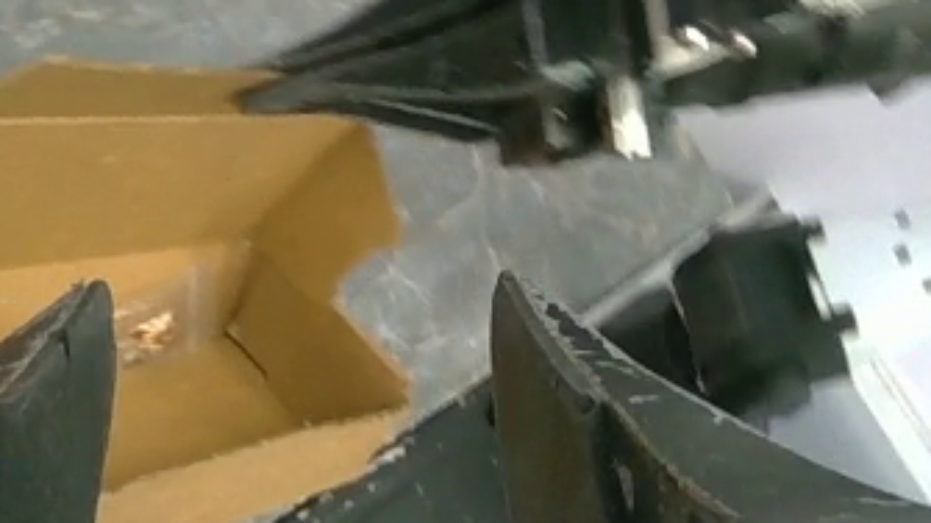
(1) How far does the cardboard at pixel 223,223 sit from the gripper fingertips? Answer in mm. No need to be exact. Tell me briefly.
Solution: Right now, the cardboard at pixel 223,223 is 290 mm from the gripper tips.
